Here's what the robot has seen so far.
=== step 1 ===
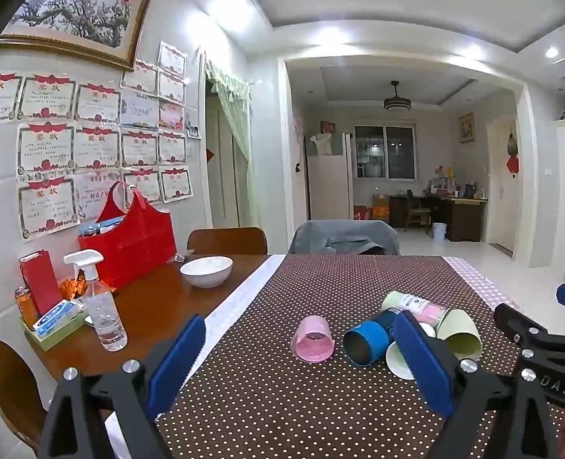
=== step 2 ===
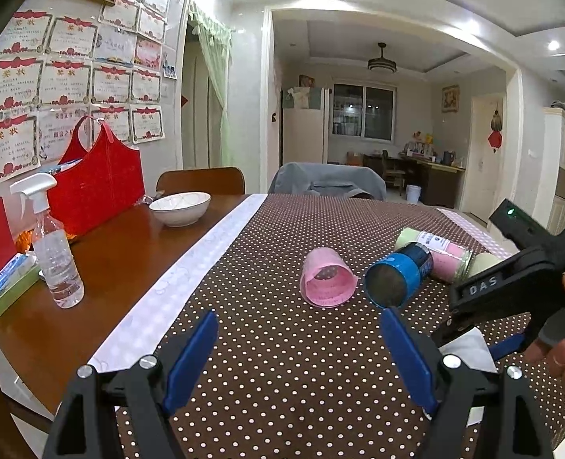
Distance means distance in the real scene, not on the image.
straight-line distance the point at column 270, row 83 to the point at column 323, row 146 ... 1.606 metres
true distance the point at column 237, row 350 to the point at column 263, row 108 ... 2.386 metres
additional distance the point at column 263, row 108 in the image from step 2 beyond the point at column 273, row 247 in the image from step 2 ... 1.746 metres
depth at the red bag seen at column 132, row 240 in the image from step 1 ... 0.775 metres
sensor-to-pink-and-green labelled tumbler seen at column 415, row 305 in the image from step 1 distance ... 0.383 metres
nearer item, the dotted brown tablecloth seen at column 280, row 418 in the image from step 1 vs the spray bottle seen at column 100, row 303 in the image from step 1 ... The dotted brown tablecloth
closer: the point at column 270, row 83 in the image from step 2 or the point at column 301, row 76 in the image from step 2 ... The point at column 270, row 83 in the image from step 2
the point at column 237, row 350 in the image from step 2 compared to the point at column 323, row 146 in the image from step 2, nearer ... The point at column 237, row 350 in the image from step 2
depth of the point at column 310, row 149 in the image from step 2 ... 3.760 metres
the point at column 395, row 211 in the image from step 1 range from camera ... 4.388 metres
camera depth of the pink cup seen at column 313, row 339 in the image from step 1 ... 0.382 metres
